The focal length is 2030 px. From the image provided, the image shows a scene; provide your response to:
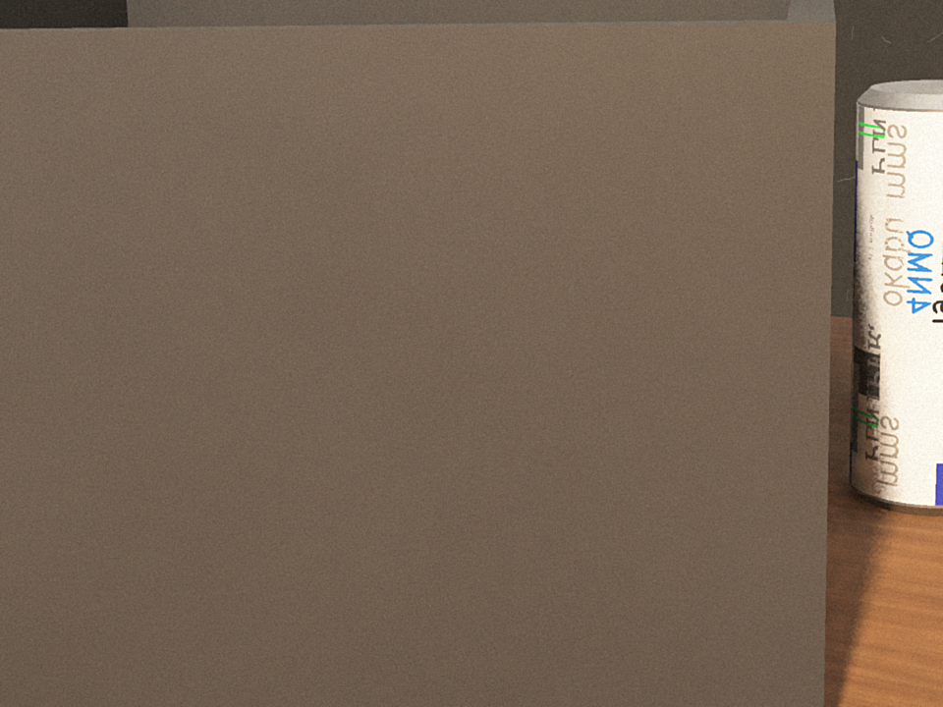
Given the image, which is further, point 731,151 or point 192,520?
point 192,520

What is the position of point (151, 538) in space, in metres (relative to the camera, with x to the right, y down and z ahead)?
(-0.076, 0.044, 0.480)

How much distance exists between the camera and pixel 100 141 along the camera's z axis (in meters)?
0.46

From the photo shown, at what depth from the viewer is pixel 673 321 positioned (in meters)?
0.45

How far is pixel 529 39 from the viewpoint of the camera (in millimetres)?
438

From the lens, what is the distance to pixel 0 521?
48.5 centimetres

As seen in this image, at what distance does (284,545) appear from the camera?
47.4cm

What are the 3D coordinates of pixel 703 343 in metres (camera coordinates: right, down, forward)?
(0.051, -0.002, 0.447)

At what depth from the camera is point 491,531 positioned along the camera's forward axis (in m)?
0.47

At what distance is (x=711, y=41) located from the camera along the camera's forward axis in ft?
1.42

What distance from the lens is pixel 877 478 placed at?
25.55 inches

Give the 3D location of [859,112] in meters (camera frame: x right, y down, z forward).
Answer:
(0.122, -0.076, 0.637)

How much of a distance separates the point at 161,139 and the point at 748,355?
0.14 m

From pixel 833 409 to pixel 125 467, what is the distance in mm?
371

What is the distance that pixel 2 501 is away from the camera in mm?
484

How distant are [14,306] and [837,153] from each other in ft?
2.83

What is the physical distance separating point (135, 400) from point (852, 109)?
853mm

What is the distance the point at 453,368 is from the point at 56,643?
12.1 cm

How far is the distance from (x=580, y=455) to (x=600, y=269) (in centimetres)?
4.3
